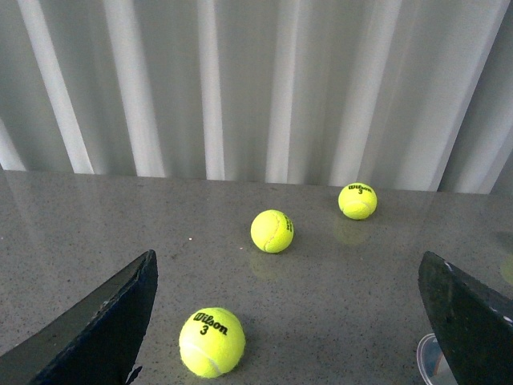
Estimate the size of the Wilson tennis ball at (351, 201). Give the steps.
Real size ≈ 6.8 cm
Edge pixels: (338, 201), (377, 201)
Size in pixels = 377 - 338 = 39 px
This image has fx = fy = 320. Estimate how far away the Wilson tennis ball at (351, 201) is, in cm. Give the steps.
Depth = focal length × real size / size in pixels = 320 × 6.8 / 39 = 55.8 cm
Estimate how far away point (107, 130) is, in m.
0.682
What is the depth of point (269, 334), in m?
0.385
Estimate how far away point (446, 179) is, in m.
0.725
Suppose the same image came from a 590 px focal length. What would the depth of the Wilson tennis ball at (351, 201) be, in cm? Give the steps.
Depth = focal length × real size / size in pixels = 590 × 6.8 / 39 = 102.9 cm
